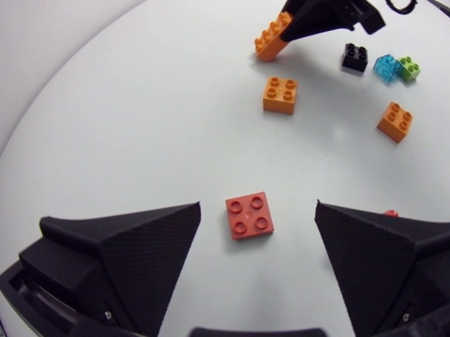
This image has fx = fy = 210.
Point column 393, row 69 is 19 mm above the table.
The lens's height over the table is 177 mm.
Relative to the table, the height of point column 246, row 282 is 0 mm.
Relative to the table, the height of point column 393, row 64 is 19 mm.
